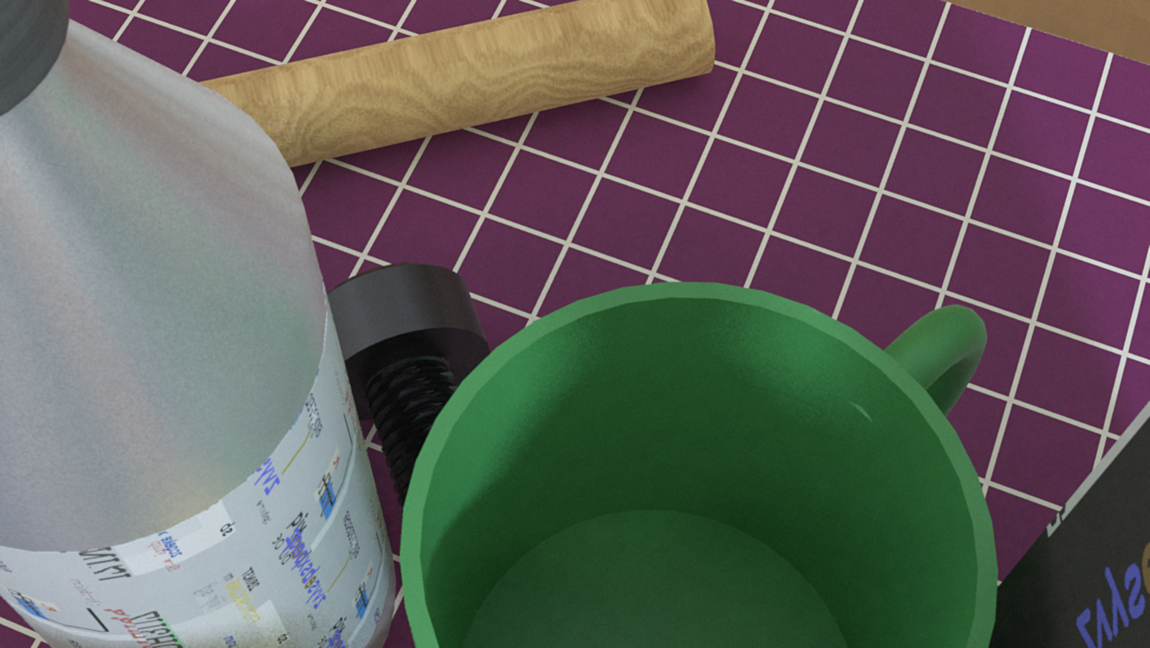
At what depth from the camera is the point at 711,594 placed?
1.053ft

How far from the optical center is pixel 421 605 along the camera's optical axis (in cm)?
22.1

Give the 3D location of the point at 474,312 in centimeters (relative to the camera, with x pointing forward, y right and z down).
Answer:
(32.8, -2.2, -0.3)

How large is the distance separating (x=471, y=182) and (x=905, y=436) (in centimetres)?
16.0

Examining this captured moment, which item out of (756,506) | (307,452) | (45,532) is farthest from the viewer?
(756,506)

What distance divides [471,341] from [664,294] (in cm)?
8.6

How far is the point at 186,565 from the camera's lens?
0.216 metres

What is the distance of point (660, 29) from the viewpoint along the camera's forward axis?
369 millimetres

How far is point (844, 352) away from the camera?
0.807 feet

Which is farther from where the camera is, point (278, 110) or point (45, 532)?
point (278, 110)

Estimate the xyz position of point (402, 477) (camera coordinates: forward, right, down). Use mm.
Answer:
(311, -36, 32)

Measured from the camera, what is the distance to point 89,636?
0.238 meters

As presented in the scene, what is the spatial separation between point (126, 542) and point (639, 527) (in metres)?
0.146

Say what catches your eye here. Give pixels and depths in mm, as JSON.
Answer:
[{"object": "mug", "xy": [703, 483], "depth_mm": 314}]

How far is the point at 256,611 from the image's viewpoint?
0.244 meters

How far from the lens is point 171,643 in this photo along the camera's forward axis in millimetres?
241

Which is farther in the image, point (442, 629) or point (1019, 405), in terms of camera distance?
point (1019, 405)

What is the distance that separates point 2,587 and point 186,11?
0.695ft
